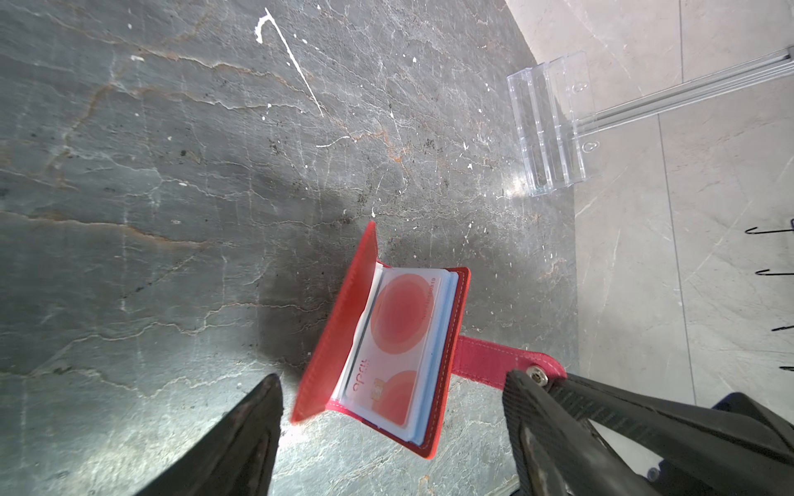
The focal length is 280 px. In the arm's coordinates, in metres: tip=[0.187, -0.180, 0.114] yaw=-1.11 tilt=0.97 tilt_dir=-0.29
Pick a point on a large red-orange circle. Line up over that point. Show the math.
Large red-orange circle: at (403, 304)
Spot straight below the gripper: (270, 351)
Error right in the picture ≈ 0.063 m
Error up in the picture ≈ 0.025 m
Picture right, in the arm's axes = (cos(yaw), sin(yaw)) = (cos(-1.11), sin(-1.11)) = (0.445, -0.896)
Picture up, in the arm's axes = (-sin(yaw), cos(yaw)) = (0.896, 0.445)
Move = error right × picture right + error up × picture up = 0.063 × (0.445, -0.896) + 0.025 × (0.896, 0.445) = (0.050, -0.045) m
New position = tip + move = (0.187, -0.180) + (0.050, -0.045) = (0.237, -0.225) m
Length of the move = √(0.050² + (-0.045)²) = 0.067 m
Lined up before moving (within 0.02 m)? 0.067 ≥ 0.02, so no
